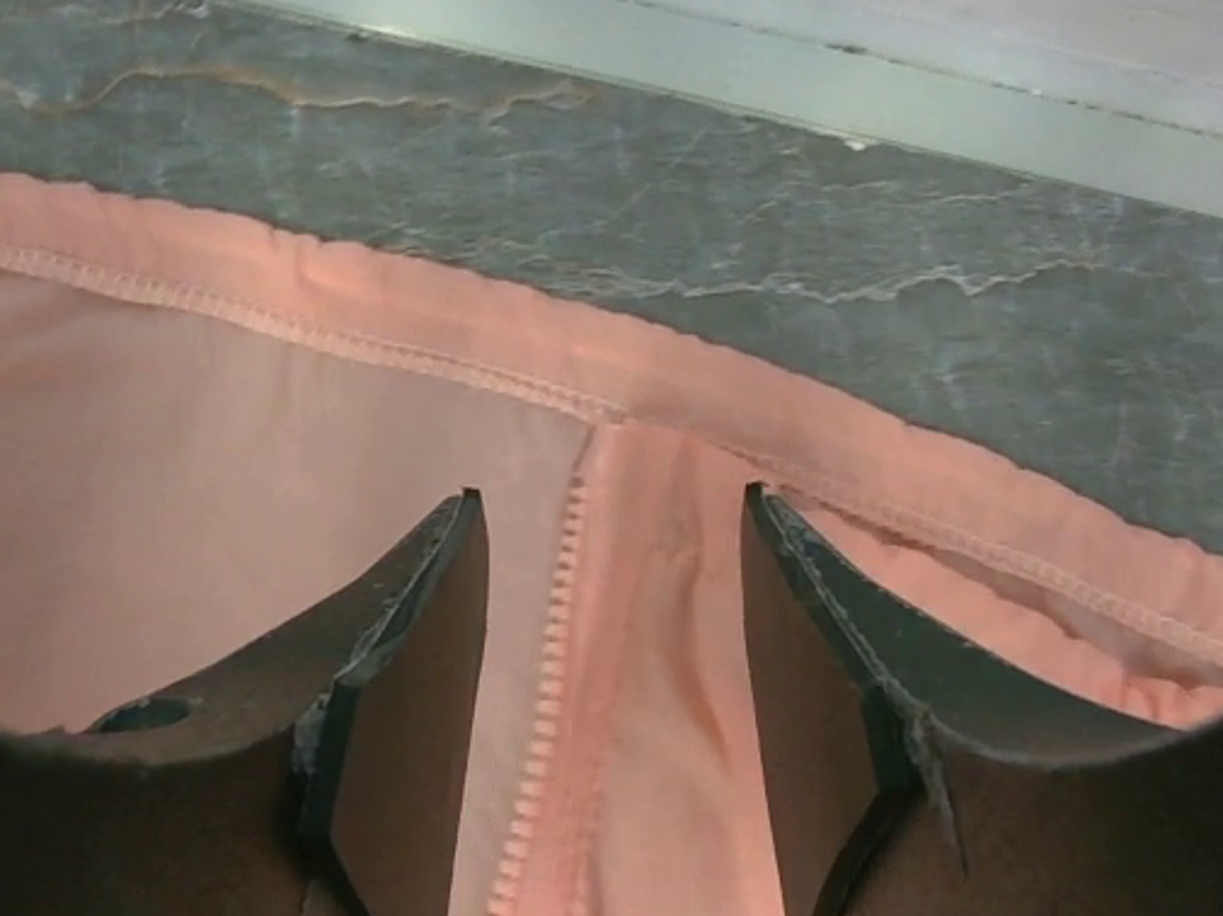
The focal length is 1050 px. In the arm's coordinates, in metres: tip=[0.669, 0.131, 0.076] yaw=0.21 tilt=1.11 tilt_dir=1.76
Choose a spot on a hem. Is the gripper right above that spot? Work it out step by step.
Hem: pixel (330, 275)
Going straight down, the gripper lands at: (600, 548)
Error right in the picture ≈ -0.054 m
Error up in the picture ≈ 0.052 m
Picture right, in the arm's axes = (cos(yaw), sin(yaw)) = (cos(0.21), sin(0.21)) = (0.978, 0.208)
Picture up, in the arm's axes = (-sin(yaw), cos(yaw)) = (-0.208, 0.978)
Move = error right * picture right + error up * picture up = -0.054 * (0.978, 0.208) + 0.052 * (-0.208, 0.978) = (-0.064, 0.040) m
New position = tip + move = (0.669, 0.131) + (-0.064, 0.040) = (0.605, 0.171) m
Length of the move = sqrt((-0.064)^2 + 0.040^2) = 0.075 m
Lined up (within 0.02 m)? 0.075 >= 0.02, so no
